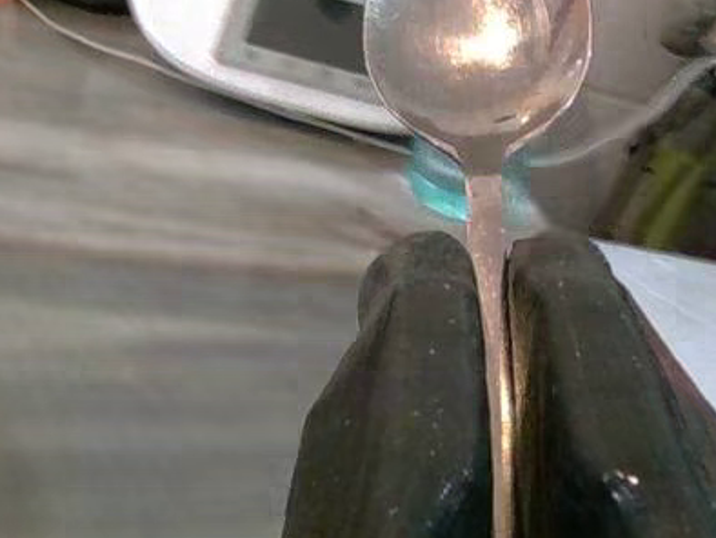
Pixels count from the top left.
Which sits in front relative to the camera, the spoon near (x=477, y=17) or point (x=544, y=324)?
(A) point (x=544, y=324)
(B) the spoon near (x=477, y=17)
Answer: A
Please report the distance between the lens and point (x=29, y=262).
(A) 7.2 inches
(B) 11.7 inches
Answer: B
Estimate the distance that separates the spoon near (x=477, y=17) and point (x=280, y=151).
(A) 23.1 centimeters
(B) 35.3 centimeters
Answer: B
